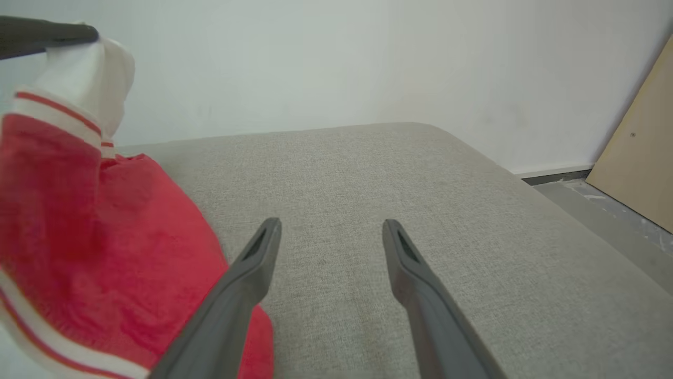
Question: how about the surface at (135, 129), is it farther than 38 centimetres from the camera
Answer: Yes.

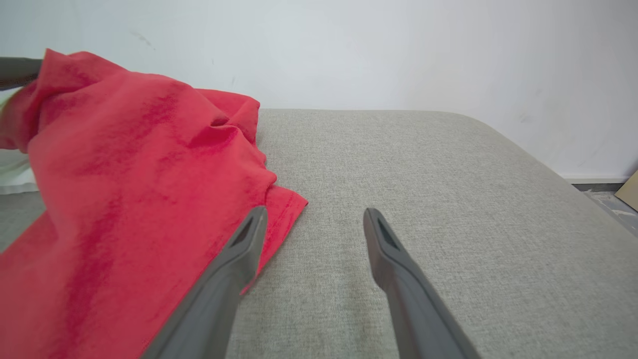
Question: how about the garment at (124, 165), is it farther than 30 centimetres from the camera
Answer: No.

